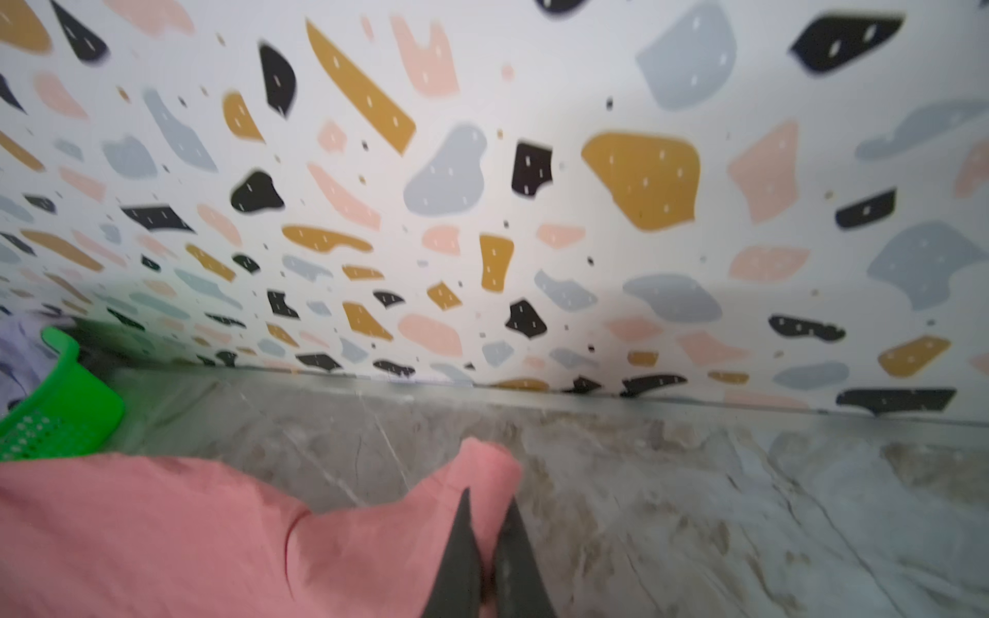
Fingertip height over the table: 183 mm.
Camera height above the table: 284 mm.
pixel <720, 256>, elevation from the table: 134 mm.
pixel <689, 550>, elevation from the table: 0 mm.
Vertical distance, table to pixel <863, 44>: 220 mm.
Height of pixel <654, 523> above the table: 0 mm.
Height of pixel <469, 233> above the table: 159 mm.
